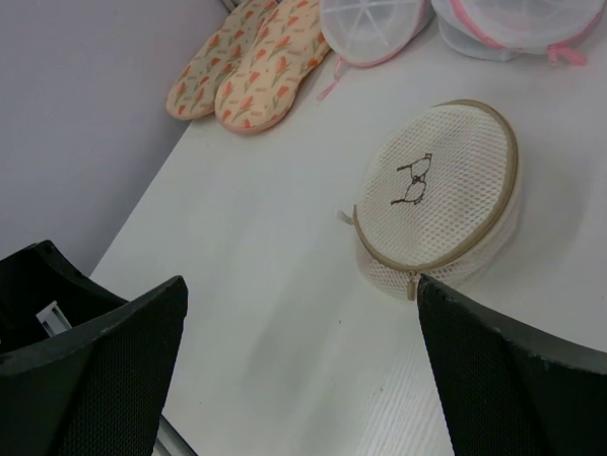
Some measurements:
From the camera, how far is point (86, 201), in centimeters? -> Estimated at 78.0 centimeters.
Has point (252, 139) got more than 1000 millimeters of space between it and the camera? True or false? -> false
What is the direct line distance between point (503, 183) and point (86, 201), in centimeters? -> Just about 75.3 centimeters.
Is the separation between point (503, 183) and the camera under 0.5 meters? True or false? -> true
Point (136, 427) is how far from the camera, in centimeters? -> I'd estimate 10.4 centimeters.
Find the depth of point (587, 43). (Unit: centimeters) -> 42.6 centimeters.
